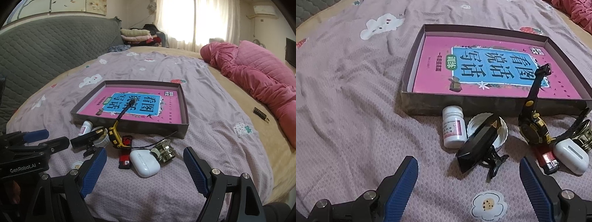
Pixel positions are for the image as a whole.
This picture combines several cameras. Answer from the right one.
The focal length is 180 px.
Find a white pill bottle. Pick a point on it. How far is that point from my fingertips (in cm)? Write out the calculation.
Where the fingertips would meet: pixel (469, 158), depth ≈ 13.1 cm
White pill bottle: pixel (453, 130), depth ≈ 19.9 cm
Forward = object depth - fingertip depth = 19.9 - 13.1 = 6.8 cm
Right of the fingertips ≈ -1.8 cm
Down from the fingertips ≈ -1.3 cm
Distance = sqrt(forward^2 + right^2 + down^2) = sqrt(6.8^2 + (-1.8)^2 + (-1.3)^2) = 7.2 cm
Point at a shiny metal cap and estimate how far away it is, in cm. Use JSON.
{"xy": [585, 137], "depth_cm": 21.2}
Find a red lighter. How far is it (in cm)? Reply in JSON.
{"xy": [547, 160], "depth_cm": 20.4}
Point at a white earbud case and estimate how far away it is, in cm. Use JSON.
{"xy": [571, 154], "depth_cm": 19.6}
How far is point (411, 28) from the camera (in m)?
0.383
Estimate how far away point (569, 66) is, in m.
0.322
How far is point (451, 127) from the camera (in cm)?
20.2
